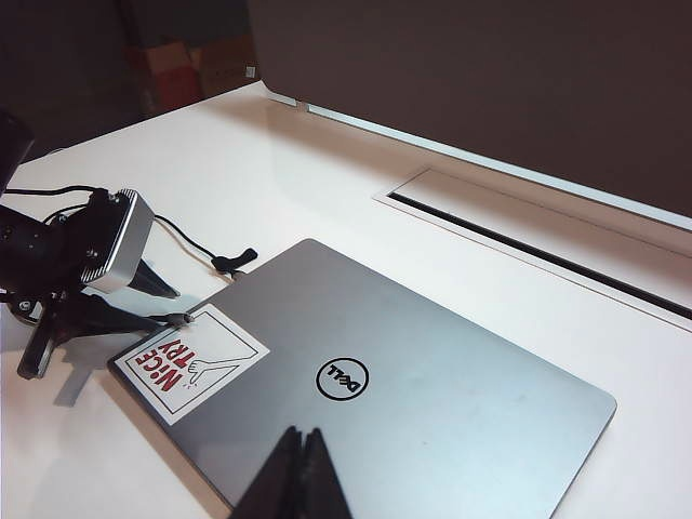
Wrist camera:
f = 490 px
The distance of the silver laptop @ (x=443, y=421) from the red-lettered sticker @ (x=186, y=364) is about 20.4cm.
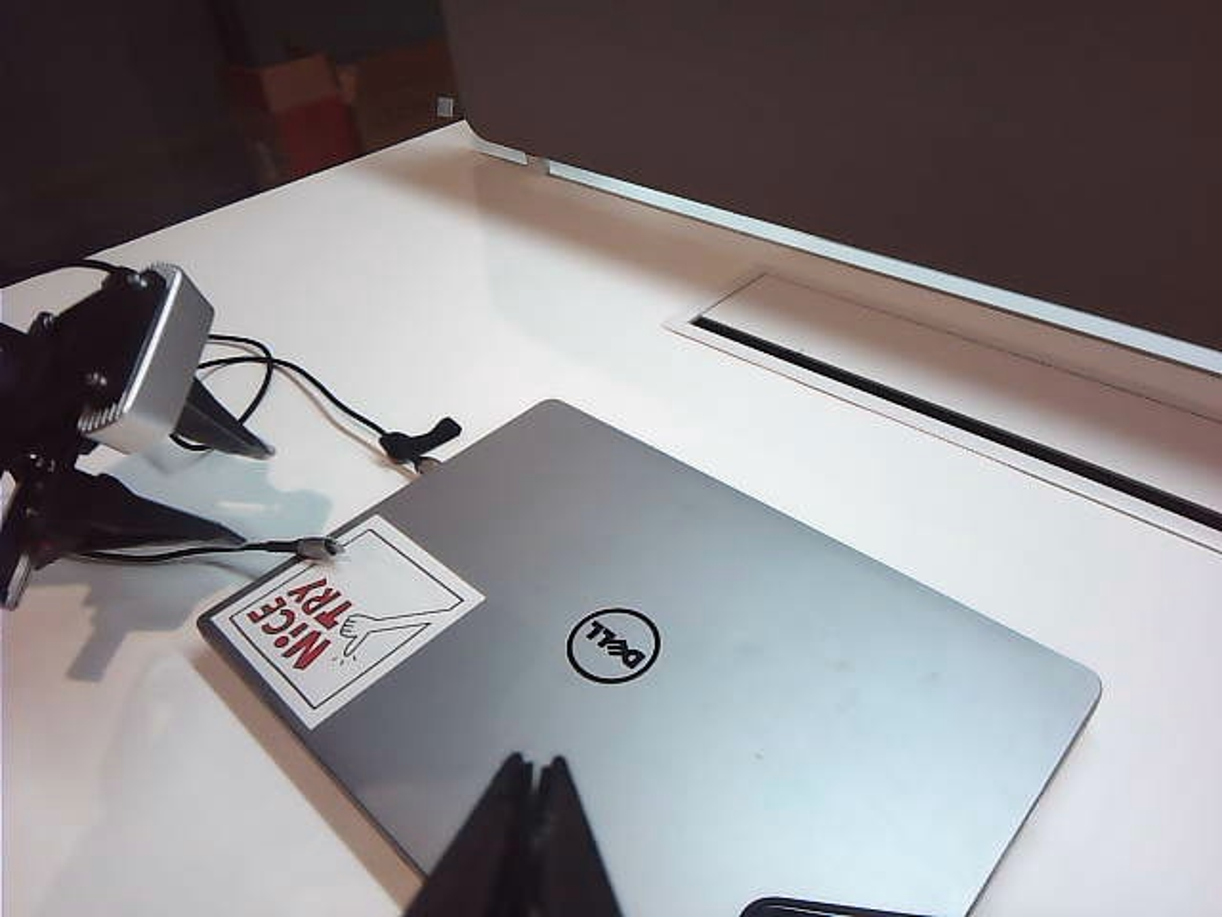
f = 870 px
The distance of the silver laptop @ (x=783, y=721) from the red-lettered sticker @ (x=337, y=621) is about 20.2cm.
